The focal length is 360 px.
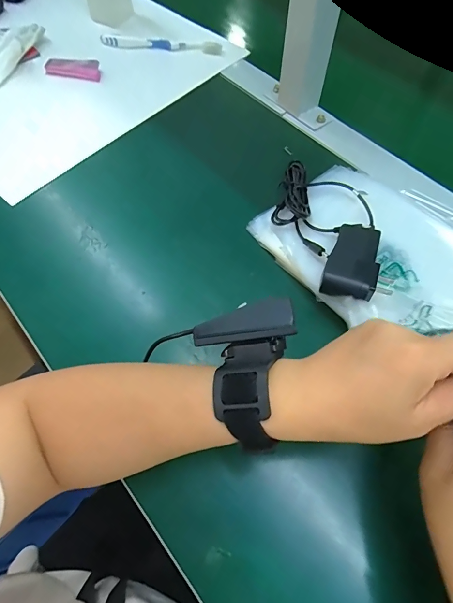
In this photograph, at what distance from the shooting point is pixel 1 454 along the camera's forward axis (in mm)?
223

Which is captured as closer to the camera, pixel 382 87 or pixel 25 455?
pixel 25 455

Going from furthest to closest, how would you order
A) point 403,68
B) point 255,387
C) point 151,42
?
1. point 403,68
2. point 151,42
3. point 255,387

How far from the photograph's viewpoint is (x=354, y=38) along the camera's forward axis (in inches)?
27.20

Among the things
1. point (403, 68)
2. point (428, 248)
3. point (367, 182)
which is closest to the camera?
point (428, 248)

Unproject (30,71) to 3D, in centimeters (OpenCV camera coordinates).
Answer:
(-28.9, -34.0, 52.9)

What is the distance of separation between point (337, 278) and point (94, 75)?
48.0 cm

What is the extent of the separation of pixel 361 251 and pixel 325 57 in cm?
27.5

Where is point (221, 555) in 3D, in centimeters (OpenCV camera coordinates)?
(-0.4, 18.4, 25.9)

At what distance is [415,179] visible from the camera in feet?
1.38

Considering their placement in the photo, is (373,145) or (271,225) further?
(373,145)

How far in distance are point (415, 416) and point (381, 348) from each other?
40 mm

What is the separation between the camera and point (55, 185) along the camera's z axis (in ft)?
1.41

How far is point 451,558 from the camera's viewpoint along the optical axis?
0.19 metres

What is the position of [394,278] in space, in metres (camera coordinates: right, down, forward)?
(0.159, -0.022, 0.340)

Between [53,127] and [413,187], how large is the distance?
1.834 feet

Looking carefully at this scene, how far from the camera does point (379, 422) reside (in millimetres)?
184

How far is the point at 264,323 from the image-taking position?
24.0cm

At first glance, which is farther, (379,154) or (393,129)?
(393,129)

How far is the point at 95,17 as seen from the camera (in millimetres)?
580

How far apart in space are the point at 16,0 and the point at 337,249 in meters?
0.73

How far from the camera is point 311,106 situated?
474 mm

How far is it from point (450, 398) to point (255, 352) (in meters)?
0.11
